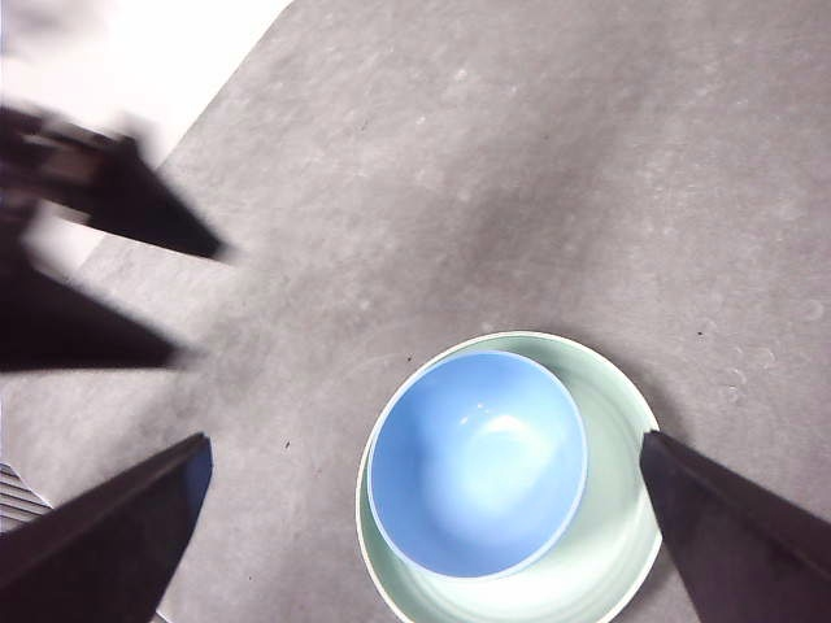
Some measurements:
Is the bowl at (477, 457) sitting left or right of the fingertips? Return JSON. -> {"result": "right"}
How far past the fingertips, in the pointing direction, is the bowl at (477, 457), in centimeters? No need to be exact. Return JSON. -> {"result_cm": 23}
